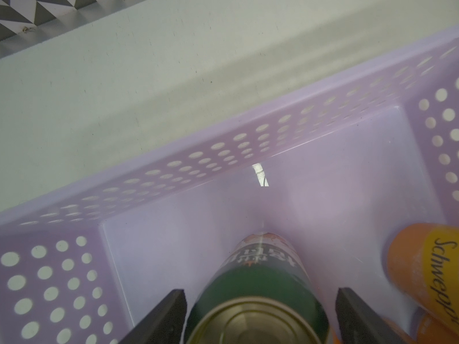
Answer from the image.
Would a depth camera at this viewpoint give the barcode can at 256,305 a greater depth reading than the orange can at 448,264?
A) yes
B) no
B) no
Which side of the orange can at 448,264 is the midpoint between the orange can at 448,264 and the barcode can at 256,305, left or right?
A) left
B) right
A) left
Once the picture is given a quarter turn to the right, is the barcode can at 256,305 positioned lower or higher than the orange can at 448,264?
A) higher
B) lower
A) higher
Does the pale-lilac perforated basket at 381,149 come after or before the image centre in a right-to-left scan?
A) after
B) before
B) before
If the camera were focused on the barcode can at 256,305, would switching to the orange can at 448,264 mean focusing farther away?
A) no
B) yes
B) yes
If this photo were printed and then turned round through a full circle, which side would the pale-lilac perforated basket at 381,149 be on, right or left?
A) left
B) right
B) right
